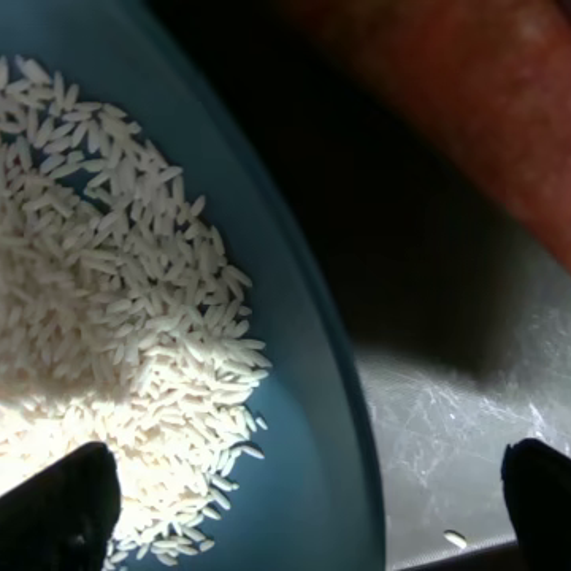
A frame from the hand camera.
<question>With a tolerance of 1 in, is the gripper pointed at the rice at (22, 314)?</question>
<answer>No</answer>
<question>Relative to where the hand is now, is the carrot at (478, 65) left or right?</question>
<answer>Right!</answer>
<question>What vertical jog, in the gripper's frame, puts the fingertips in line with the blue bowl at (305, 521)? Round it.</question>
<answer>It's 3 cm down.</answer>
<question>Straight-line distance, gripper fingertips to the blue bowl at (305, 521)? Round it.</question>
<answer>3 cm away.</answer>
